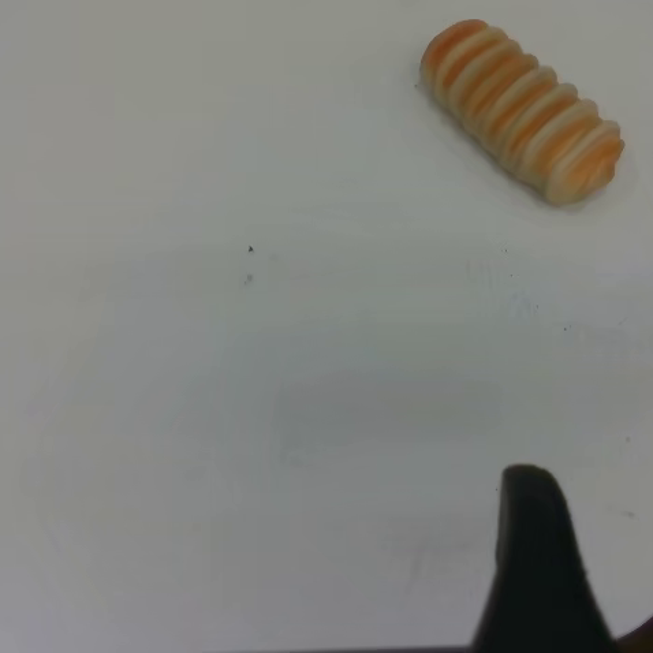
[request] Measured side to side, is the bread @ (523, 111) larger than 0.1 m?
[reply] no
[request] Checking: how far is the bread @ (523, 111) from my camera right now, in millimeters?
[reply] About 501 mm.
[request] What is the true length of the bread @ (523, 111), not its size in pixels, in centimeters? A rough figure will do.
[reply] My estimate is 15 cm.
